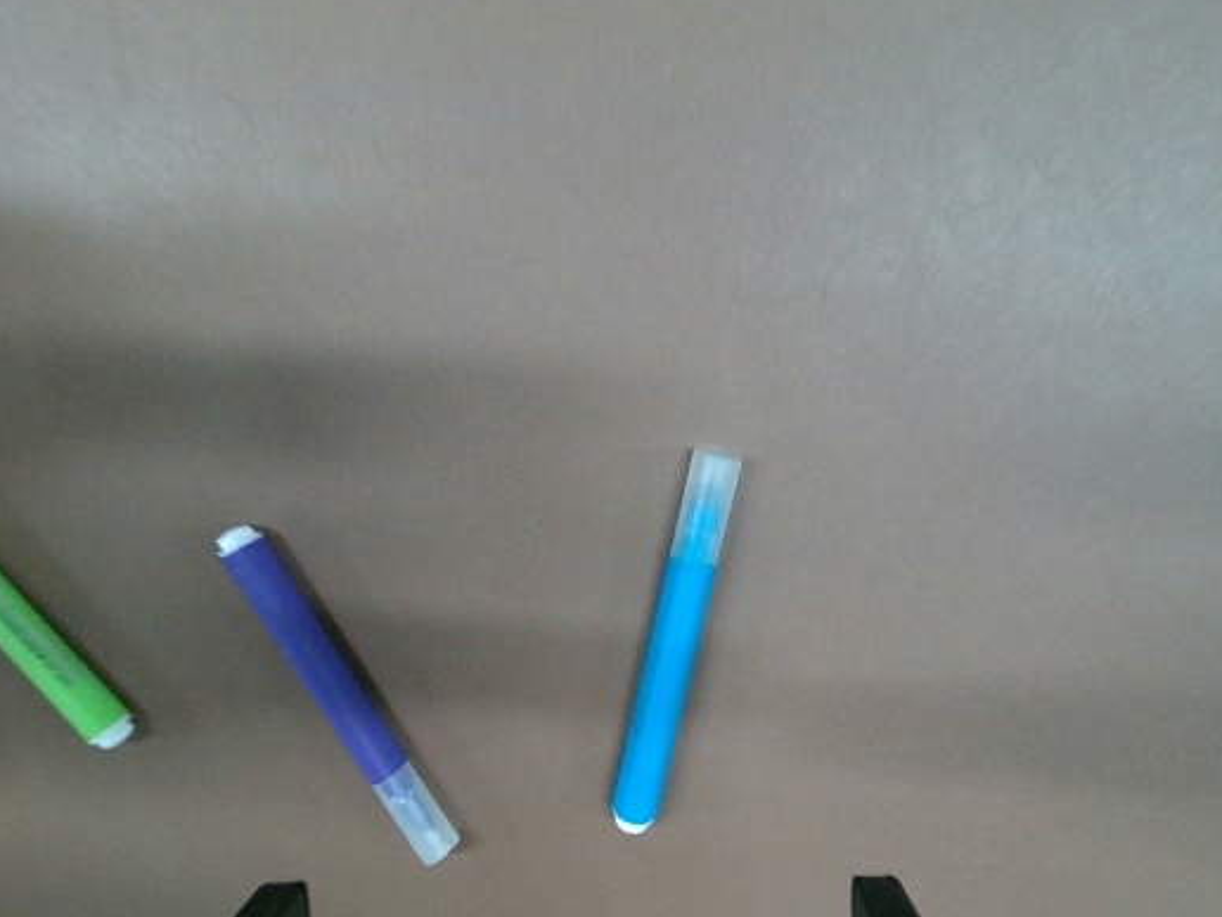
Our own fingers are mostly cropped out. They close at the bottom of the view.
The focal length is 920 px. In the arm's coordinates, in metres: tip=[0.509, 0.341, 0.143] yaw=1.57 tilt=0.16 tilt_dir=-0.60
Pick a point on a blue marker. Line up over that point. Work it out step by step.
Blue marker: pixel (676, 648)
Where the gripper would land: (644, 636)
Error right in the picture ≈ 0.010 m
Error up in the picture ≈ -0.002 m
Picture right, in the arm's axes = (cos(yaw), sin(yaw)) = (cos(1.57), sin(1.57)) = (0.001, 1.000)
Picture up, in the arm's axes = (-sin(yaw), cos(yaw)) = (-1.000, 0.001)
Move = error right * picture right + error up * picture up = 0.010 * (0.001, 1.000) + (-0.002) * (-1.000, 0.001) = (0.002, 0.010) m
New position = tip + move = (0.509, 0.341) + (0.002, 0.010) = (0.511, 0.351) m
Length of the move = sqrt(0.002^2 + 0.010^2) = 0.010 m
Lined up before the move (within 0.02 m)? 0.010 < 0.02, so yes
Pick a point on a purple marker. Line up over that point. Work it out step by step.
Purple marker: pixel (337, 693)
Where the gripper would land: (644, 636)
Error right in the picture ≈ -0.103 m
Error up in the picture ≈ -0.019 m
Picture right, in the arm's axes = (cos(yaw), sin(yaw)) = (cos(1.57), sin(1.57)) = (0.001, 1.000)
Picture up, in the arm's axes = (-sin(yaw), cos(yaw)) = (-1.000, 0.001)
Move = error right * picture right + error up * picture up = -0.103 * (0.001, 1.000) + (-0.019) * (-1.000, 0.001) = (0.019, -0.103) m
New position = tip + move = (0.509, 0.341) + (0.019, -0.103) = (0.528, 0.238) m
Length of the move = sqrt(0.019^2 + (-0.103)^2) = 0.105 m
Lined up before the move (within 0.02 m)? 0.105 >= 0.02, so no
